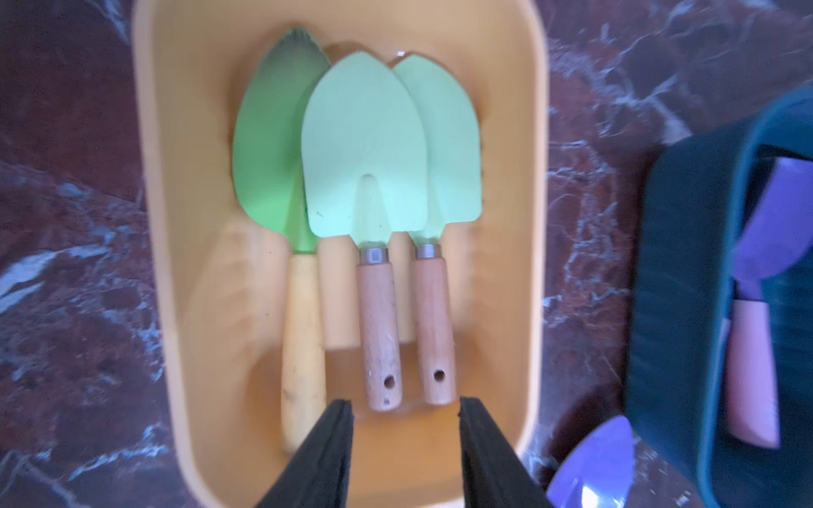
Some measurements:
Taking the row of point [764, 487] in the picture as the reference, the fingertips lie above it.
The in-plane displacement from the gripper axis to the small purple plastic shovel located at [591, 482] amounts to 14.8 cm to the right and 16.6 cm down.
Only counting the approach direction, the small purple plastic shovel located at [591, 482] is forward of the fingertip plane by 6.2 cm.
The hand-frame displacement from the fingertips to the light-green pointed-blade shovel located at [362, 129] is 2.4 cm to the left, 7.3 cm up and 11.0 cm forward.
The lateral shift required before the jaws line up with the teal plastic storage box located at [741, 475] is 24.7 cm to the right.
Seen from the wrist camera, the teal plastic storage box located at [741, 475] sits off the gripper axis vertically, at 14.2 cm down.
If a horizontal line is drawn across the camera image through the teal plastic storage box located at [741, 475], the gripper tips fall above it.
